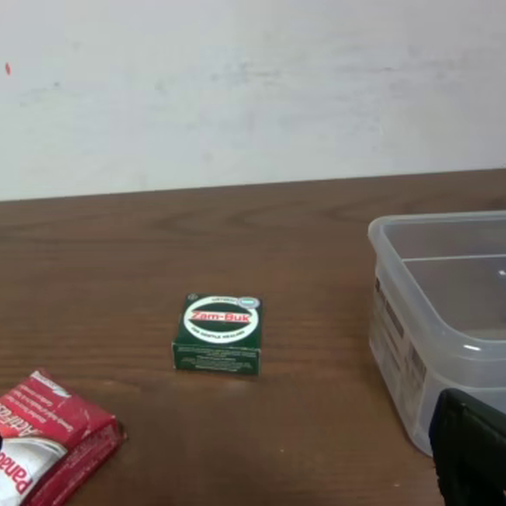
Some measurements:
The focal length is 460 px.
**Question:** Which of the red ActiFast packet or the container is the shorter distance from the camera?
**Answer:** the red ActiFast packet

**Question:** Can you tell how far the small green Zam-Buk box is from the camera?
**Answer:** 320 mm

**Question:** What's the small green Zam-Buk box's width?
**Answer:** 59 mm

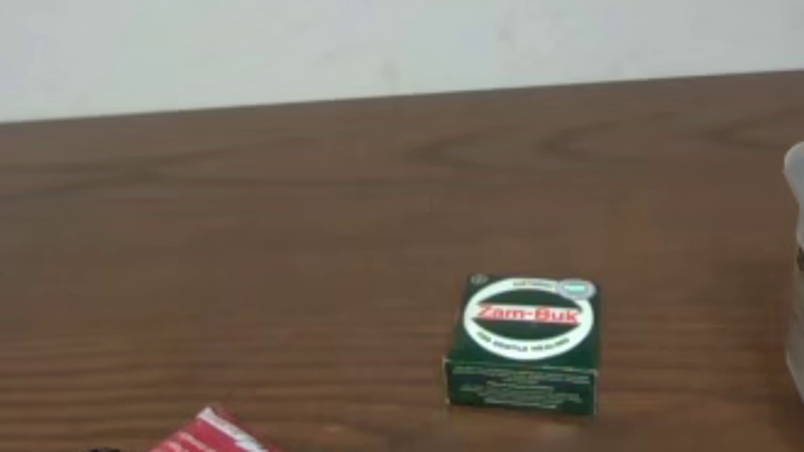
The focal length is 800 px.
**Question:** Can you tell how far the small green Zam-Buk box located at (521, 362) is from the camera?
**Answer:** 320 mm

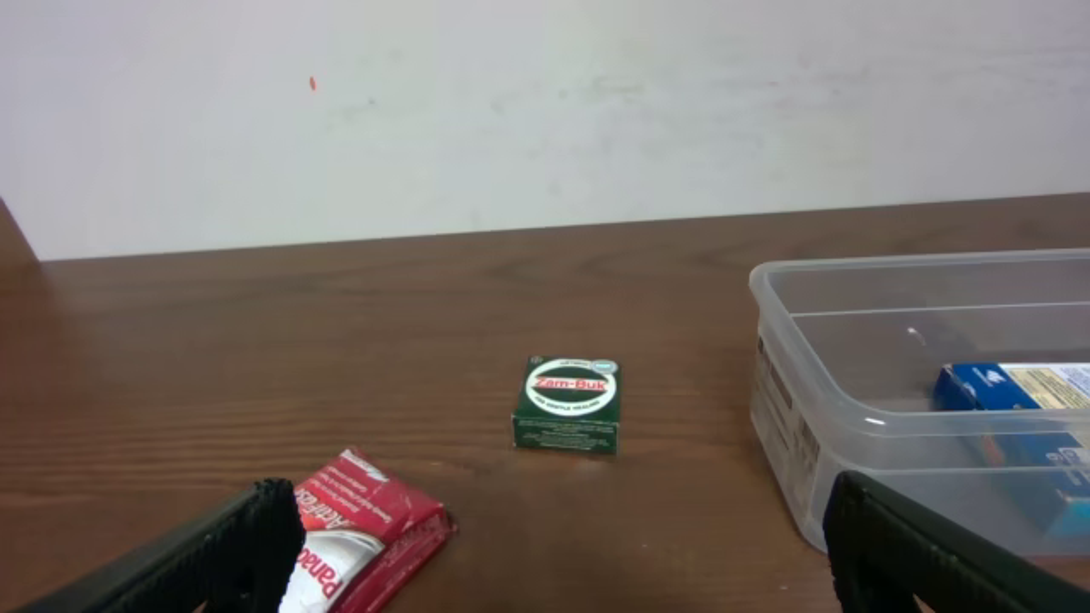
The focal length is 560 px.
**Question:** Can you tell how far the small green Zam-Buk box located at (566, 418) is from the camera?
**Answer:** 320 mm

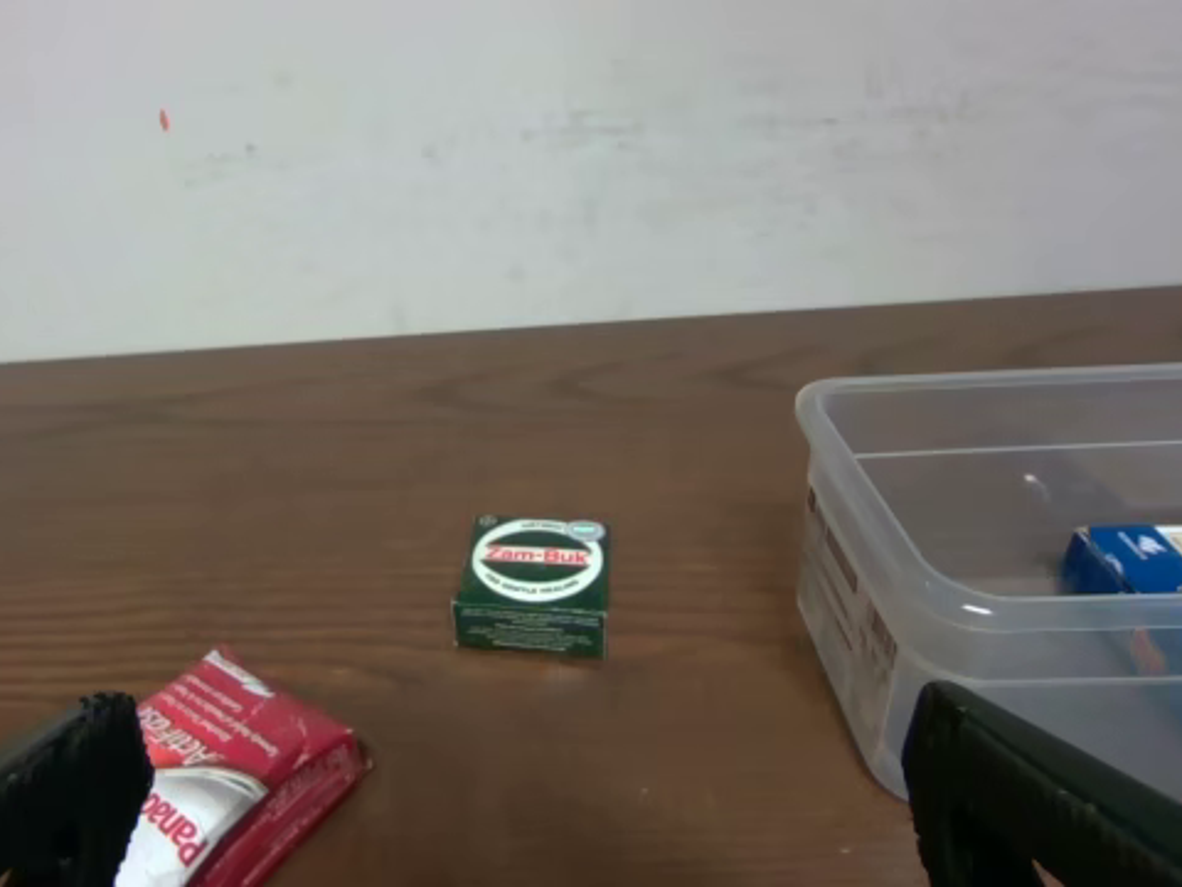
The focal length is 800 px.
**Question:** Can you tell how far the small green Zam-Buk box located at (530, 604) is from the camera?
**Answer:** 320 mm

